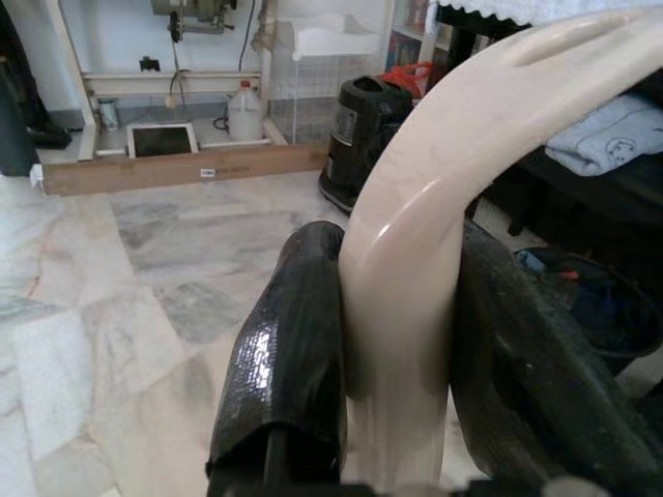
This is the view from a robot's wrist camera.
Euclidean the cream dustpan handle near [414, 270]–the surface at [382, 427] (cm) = 3.6
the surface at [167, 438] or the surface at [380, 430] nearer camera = surface at [380, 430]
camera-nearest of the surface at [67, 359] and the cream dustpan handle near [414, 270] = cream dustpan handle near [414, 270]
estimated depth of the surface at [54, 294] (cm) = 104.1
